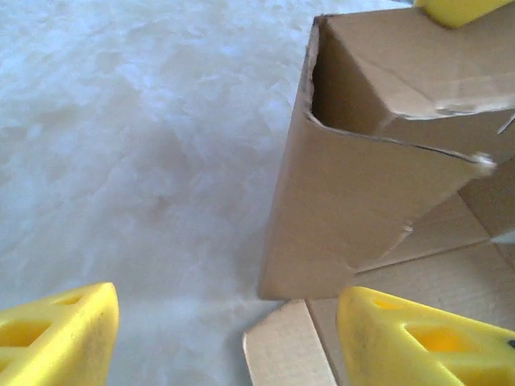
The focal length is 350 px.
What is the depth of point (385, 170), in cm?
10.0
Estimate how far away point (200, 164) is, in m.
0.272
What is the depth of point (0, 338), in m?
0.069
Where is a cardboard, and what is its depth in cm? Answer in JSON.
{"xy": [406, 97], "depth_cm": 10.6}
